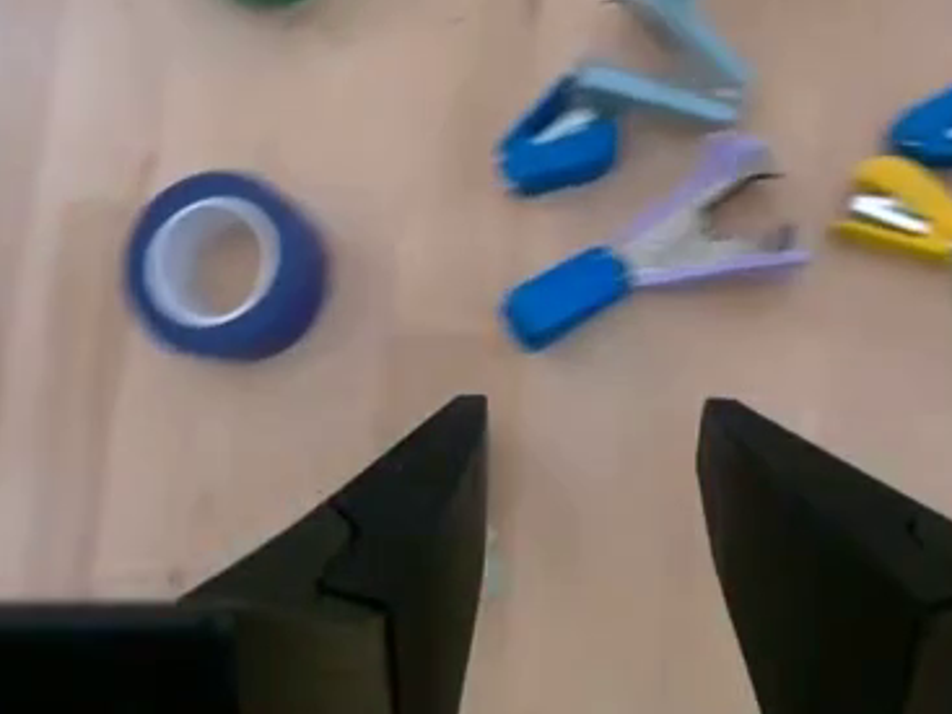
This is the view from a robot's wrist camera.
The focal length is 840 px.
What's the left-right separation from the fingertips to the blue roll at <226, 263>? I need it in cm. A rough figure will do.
The TCP must translate sideways to align with the blue roll at <226, 263>, by 12cm to the left.
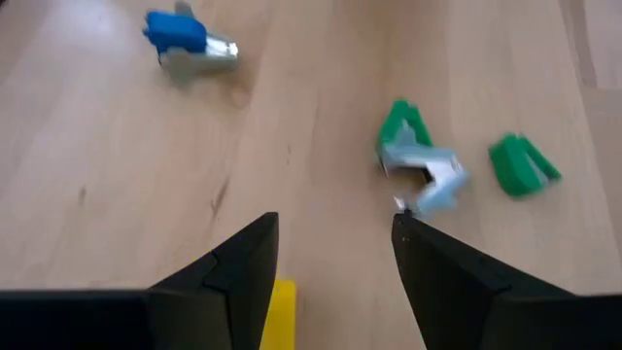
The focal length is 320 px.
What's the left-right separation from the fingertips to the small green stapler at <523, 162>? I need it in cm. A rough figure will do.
The TCP must translate sideways to align with the small green stapler at <523, 162>, by 12cm to the right.
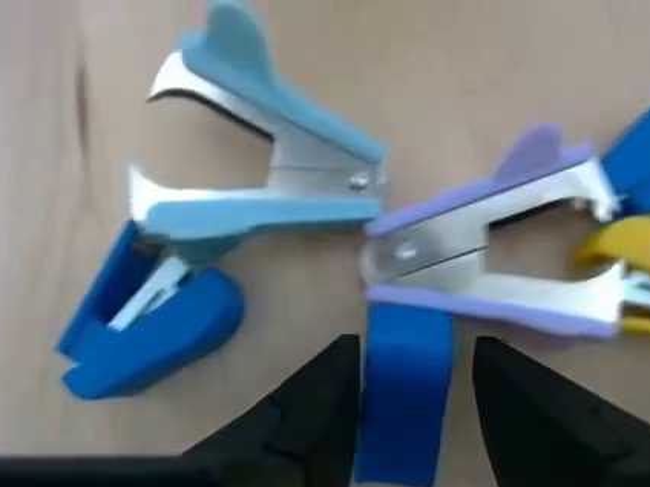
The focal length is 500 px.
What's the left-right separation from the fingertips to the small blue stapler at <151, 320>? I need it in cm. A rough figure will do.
The TCP must translate sideways to align with the small blue stapler at <151, 320>, by 6cm to the left.
